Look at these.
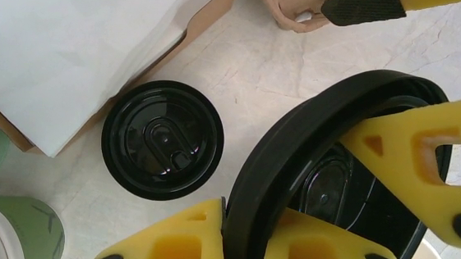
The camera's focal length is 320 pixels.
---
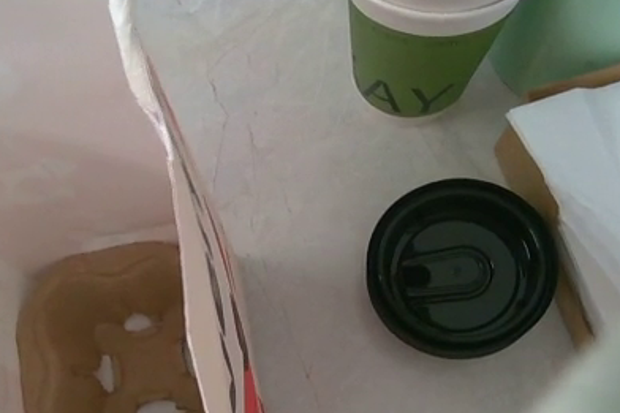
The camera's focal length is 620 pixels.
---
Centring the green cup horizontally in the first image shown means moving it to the right.
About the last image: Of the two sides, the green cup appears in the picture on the right.
